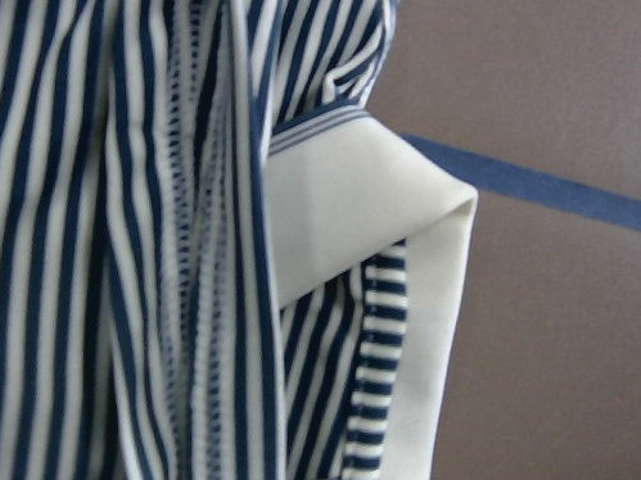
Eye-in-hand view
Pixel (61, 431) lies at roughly 0.13 meters from the camera.
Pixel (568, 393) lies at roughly 0.19 meters from the camera.
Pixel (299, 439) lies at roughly 0.15 meters from the camera.
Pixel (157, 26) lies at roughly 0.13 meters from the camera.
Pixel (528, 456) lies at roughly 0.19 meters from the camera.
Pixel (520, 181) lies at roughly 0.18 meters from the camera.
